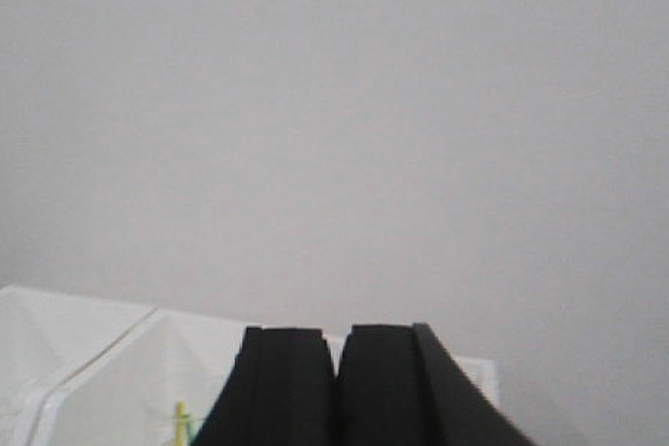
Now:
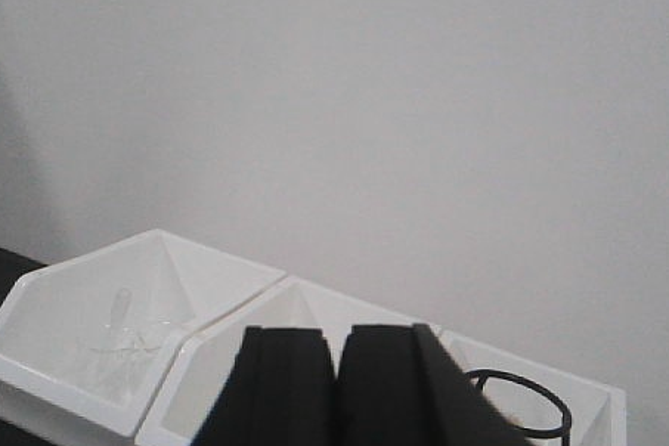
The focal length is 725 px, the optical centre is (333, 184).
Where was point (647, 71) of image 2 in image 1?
[464, 61]
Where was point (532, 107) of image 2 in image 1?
[368, 107]
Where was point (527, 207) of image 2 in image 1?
[379, 203]
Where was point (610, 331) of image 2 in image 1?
[470, 306]
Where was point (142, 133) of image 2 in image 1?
out of view
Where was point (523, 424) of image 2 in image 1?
hidden
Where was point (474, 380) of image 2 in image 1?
hidden
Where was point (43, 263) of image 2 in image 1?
out of view
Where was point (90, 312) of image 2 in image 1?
out of view
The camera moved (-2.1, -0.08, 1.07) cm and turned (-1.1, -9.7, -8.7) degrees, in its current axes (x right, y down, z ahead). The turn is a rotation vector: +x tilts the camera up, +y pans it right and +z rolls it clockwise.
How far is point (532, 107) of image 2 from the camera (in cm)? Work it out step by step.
Same point in image 1: (368, 107)
Lens distortion: small
Corrected for the turn = (368, 107) rotated by (1.1, 9.7, 8.7) degrees = (506, 107)
Disparity in x = 506 - 532 = -26 px
Pixels from centre = 506 - 333 = 173 px
Depth = (focal length · move right - pixels from centre · move ahead) / disparity = (725 · (-2.1) - 173 · 1.07) / (-26) = (-1522.5 - 185.11) / (-26) = -1707.61 / (-26) = 65.7 cm
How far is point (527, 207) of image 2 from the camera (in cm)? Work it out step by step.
Same point in image 1: (379, 203)
Lens distortion: small
Corrected for the turn = (379, 203) rotated by (1.1, 9.7, 8.7) degrees = (502, 206)
Disparity in x = 502 - 527 = -25 px
Pixels from centre = 502 - 333 = 169 px
Depth = (focal length · move right - pixels from centre · move ahead) / disparity = (725 · (-2.1) - 169 · 1.07) / (-25) = (-1522.5 - 180.83) / (-25) = -1703.33 / (-25) = 68.1 cm
